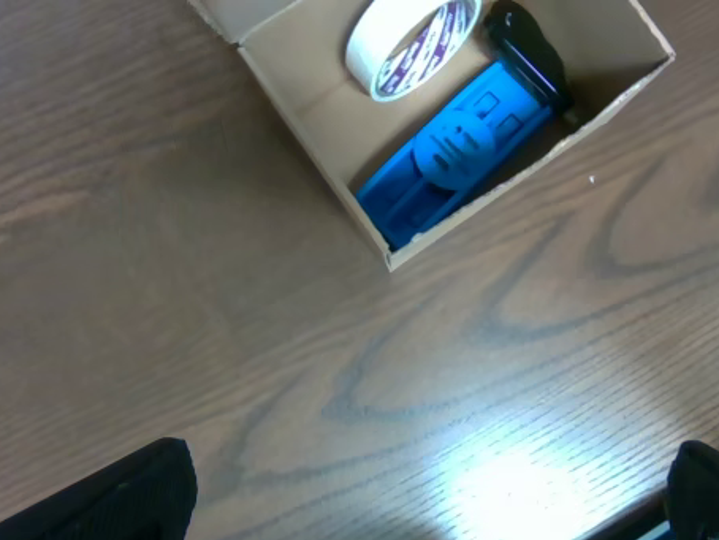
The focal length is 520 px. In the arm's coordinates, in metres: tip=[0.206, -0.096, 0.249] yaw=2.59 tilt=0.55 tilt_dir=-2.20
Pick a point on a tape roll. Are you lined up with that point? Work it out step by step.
Tape roll: pixel (385, 62)
Going straight down, the gripper lands at: (405, 371)
Error right in the image ≈ -0.014 m
Error up in the image ≈ 0.178 m
Image right, in the arm's axes = (cos(yaw), sin(yaw)) = (cos(2.59), sin(2.59)) = (-0.852, 0.524)
Image up, in the arm's axes = (-sin(yaw), cos(yaw)) = (-0.524, -0.852)
Move = error right × image right + error up × image up = -0.014 × (-0.852, 0.524) + 0.178 × (-0.524, -0.852) = (-0.081, -0.159) m
Goal = tip + move = (0.206, -0.096) + (-0.081, -0.159) = (0.125, -0.255) m
Length of the move = √((-0.081)² + (-0.159)²) = 0.178 m
Lined up (within 0.02 m)? 0.178 ≥ 0.02, so no
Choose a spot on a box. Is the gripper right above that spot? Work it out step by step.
Box: pixel (325, 97)
Going straight down, the gripper lands at: (405, 371)
Error right in the image ≈ -0.059 m
Error up in the image ≈ 0.191 m
Image right, in the arm's axes = (cos(yaw), sin(yaw)) = (cos(2.59), sin(2.59)) = (-0.852, 0.524)
Image up, in the arm's axes = (-sin(yaw), cos(yaw)) = (-0.524, -0.852)
Move = error right × image right + error up × image up = -0.059 × (-0.852, 0.524) + 0.191 × (-0.524, -0.852) = (-0.050, -0.194) m
Goal = tip + move = (0.206, -0.096) + (-0.050, -0.194) = (0.156, -0.290) m
Length of the move = √((-0.050)² + (-0.194)²) = 0.200 m
Lined up (within 0.02 m)? 0.200 ≥ 0.02, so no
